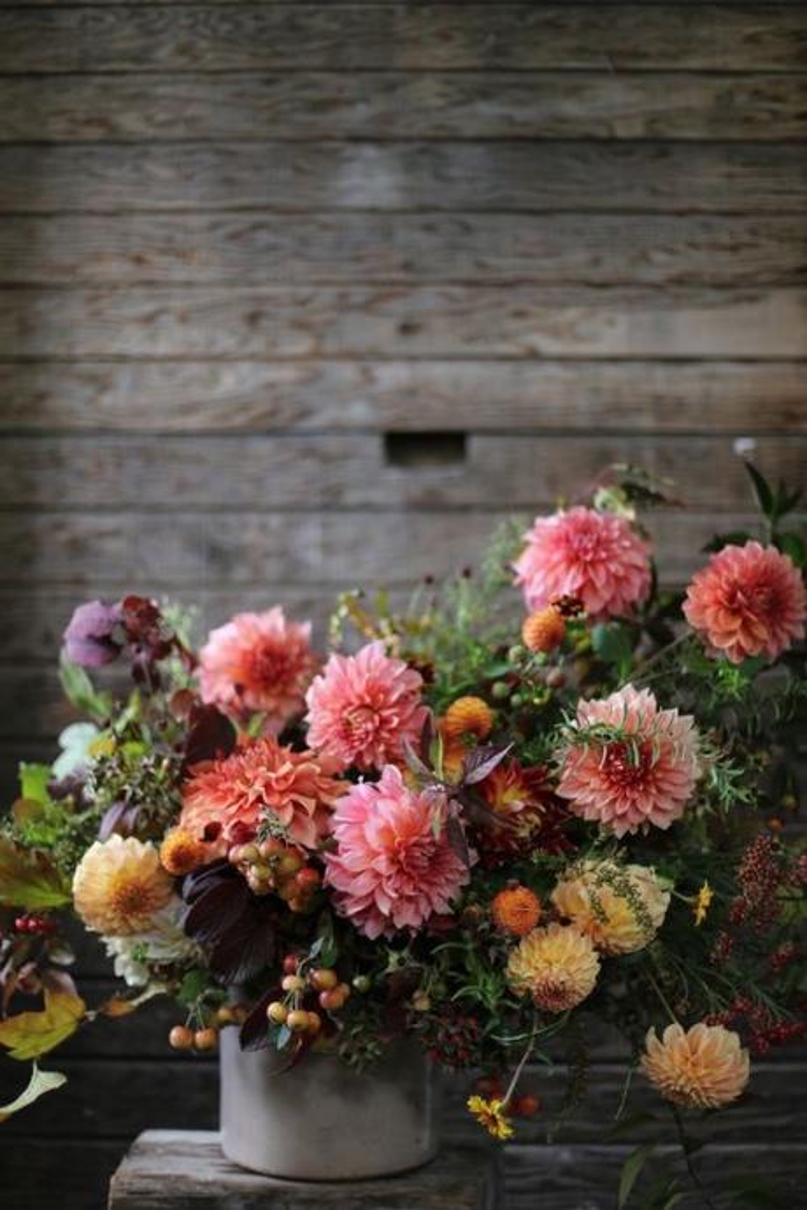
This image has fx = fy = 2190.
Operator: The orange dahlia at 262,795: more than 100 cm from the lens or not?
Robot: yes
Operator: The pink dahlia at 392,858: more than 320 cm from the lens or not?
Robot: no
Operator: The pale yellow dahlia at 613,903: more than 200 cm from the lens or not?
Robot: no
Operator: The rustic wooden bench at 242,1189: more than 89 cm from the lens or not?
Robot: yes
